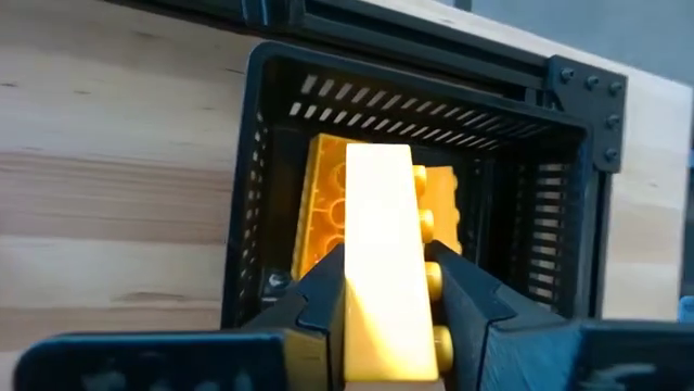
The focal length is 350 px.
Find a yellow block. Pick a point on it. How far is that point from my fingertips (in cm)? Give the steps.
Where the fingertips would meet: at (386, 257), depth ≈ 10.9 cm
Yellow block: at (388, 329), depth ≈ 7.6 cm
Ahead = object depth - fingertip depth = 7.6 - 10.9 = -3.3 cm
Right of the fingertips ≈ -0.3 cm
Down from the fingertips ≈ 1.0 cm
Distance = √(ahead² + right² + down²) = √((-3.3)² + (-0.3)² + 1.0²) = 3.5 cm
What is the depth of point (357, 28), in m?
0.161
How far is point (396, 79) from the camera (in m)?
0.128
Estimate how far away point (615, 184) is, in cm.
25.0
